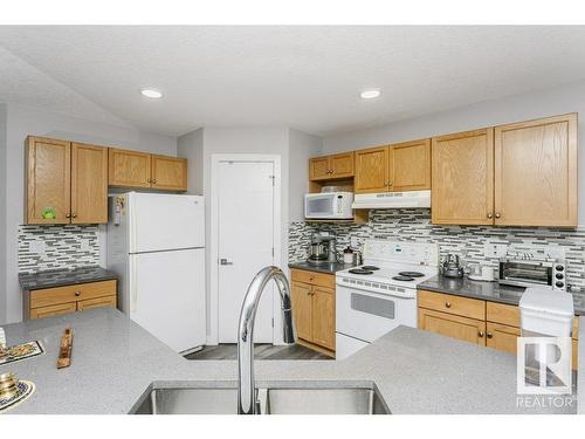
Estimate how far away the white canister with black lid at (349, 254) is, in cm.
336.1
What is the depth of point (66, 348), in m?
1.16
